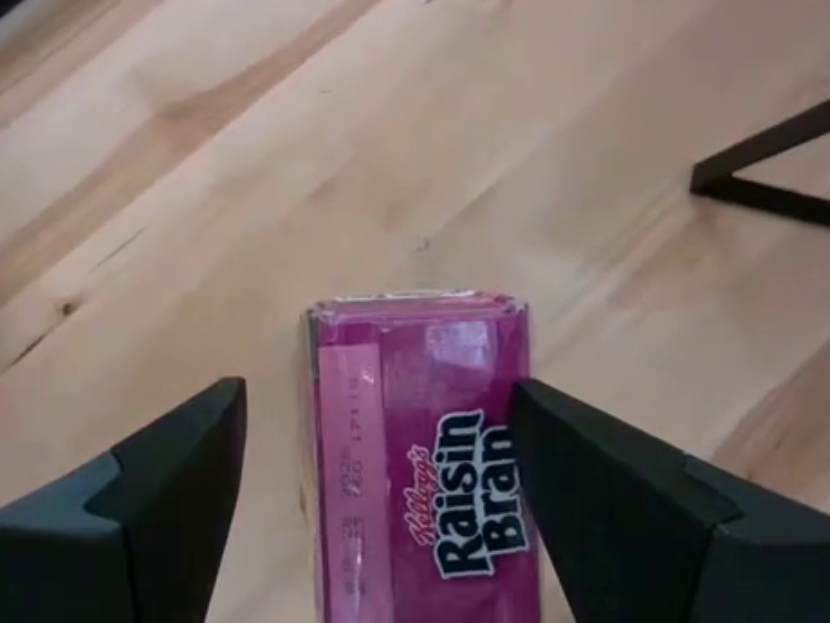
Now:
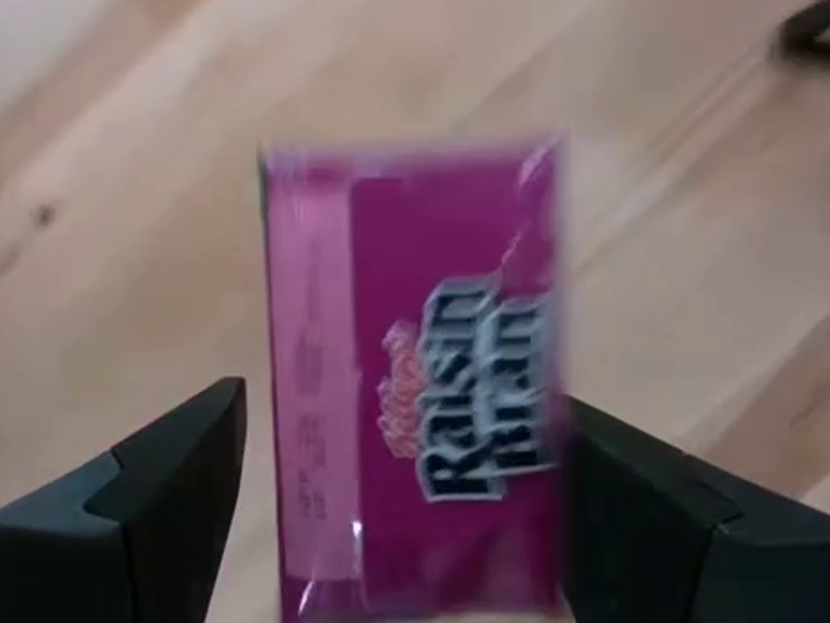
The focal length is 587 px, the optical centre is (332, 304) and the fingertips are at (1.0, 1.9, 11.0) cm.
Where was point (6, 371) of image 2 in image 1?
[19, 447]
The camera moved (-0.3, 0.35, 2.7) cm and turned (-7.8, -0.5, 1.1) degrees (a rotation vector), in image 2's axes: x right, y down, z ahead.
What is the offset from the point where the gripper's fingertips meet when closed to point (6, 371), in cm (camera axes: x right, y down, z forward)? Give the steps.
Same point in image 1: (19, 447)
Lens distortion: small
With the camera's turn undone = (19, 447) rotated by (7.8, 0.5, -1.1) degrees = (35, 370)
Disparity in x = 35 − 6 = 29 px
Pixels from centre = 35 − 332 = -297 px
Depth = (focal length × move right − pixels from centre × move ahead) ÷ disparity = (587 × (-0.3) − (-297) × 2.7) ÷ 29 = (-176.1 − (-801.9)) ÷ 29 = 625.8 ÷ 29 = 21.6 cm
Right of the camera = (x − centre x) × depth ÷ focal length = (6 − 332) × 21.6 ÷ 587 = -12.0 cm
Down from the camera = (y − centre y) × depth ÷ focal length = (371 − 304) × 21.6 ÷ 587 = 2.5 cm
From the fingertips = (right, down, depth) − fingertips = (-12.0, 2.5, 21.6) − (1.0, 1.9, 11.0) = (-13.0, 0.6, 10.6) cm
Would closing now pinch that exact spot? no
